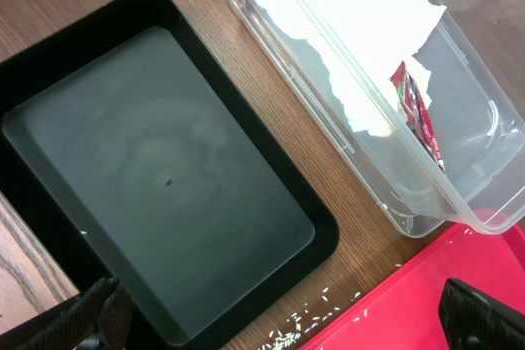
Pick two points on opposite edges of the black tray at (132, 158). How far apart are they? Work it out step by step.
True size ≈ 28.3 cm
Edges: (43, 41), (252, 319)
Size in the image = √((252 - 43)² + (319 - 41)²) = 348 px
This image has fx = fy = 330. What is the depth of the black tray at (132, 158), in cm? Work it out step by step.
Distance = focal length · true size / size in the image = 330 · 28.3 / 348 = 26.8 cm
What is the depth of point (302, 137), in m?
0.318
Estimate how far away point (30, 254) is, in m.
0.266
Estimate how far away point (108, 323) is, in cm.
8.5
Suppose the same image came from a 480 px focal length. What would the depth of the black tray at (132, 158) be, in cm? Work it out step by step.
Distance = focal length · true size / size in the image = 480 · 28.3 / 348 = 39.0 cm
